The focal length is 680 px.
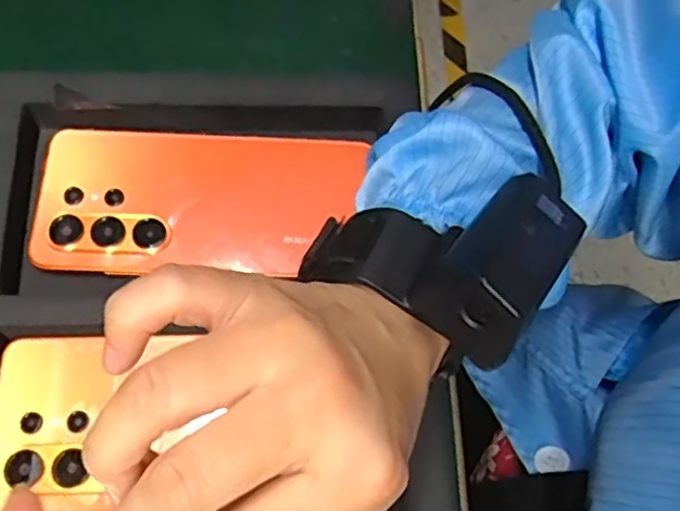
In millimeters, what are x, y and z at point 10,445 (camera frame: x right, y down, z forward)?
(-143, 82, 293)

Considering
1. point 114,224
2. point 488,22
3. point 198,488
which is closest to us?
point 198,488

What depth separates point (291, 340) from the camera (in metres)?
0.181

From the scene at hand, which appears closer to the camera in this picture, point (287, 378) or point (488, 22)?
point (287, 378)

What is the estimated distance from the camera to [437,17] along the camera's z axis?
1327 millimetres

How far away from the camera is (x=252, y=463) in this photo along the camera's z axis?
16.7cm

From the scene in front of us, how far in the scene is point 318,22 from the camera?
16.61 inches

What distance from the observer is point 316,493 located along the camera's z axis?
17.4cm

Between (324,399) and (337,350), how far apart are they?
0.016 metres

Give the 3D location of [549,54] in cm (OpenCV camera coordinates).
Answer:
(8.6, -8.3, 28.0)

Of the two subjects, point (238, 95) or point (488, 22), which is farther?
point (488, 22)

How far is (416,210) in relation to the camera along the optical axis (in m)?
0.255

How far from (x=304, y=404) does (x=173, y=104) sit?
0.745ft

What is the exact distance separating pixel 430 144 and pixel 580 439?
227mm

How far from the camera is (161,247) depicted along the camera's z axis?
1.094 feet

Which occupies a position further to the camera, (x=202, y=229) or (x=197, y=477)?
(x=202, y=229)

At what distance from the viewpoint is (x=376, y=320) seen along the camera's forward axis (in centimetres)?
21.7

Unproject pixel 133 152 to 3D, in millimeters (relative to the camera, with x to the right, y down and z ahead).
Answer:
(-107, -53, 351)

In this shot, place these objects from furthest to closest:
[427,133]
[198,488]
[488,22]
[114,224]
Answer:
[488,22], [114,224], [427,133], [198,488]

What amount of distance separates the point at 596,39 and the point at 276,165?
16.4 centimetres

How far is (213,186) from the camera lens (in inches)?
13.76

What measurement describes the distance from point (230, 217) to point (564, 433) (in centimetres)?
23.8

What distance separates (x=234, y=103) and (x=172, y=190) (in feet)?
0.183
